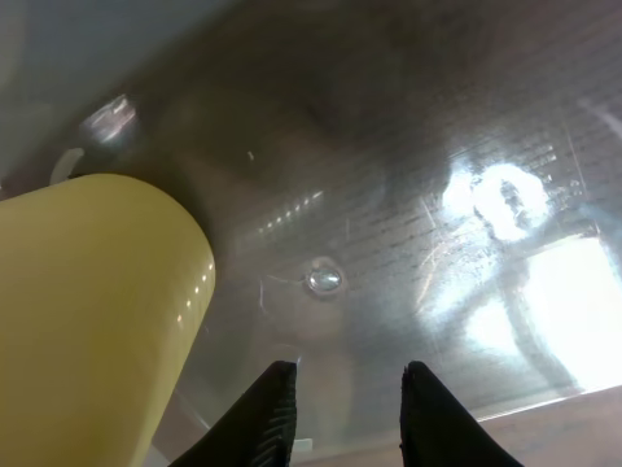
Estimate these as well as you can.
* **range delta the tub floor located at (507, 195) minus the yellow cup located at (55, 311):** 3.2 centimetres
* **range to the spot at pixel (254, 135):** 11.7 centimetres
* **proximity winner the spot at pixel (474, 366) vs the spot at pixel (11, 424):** the spot at pixel (11, 424)
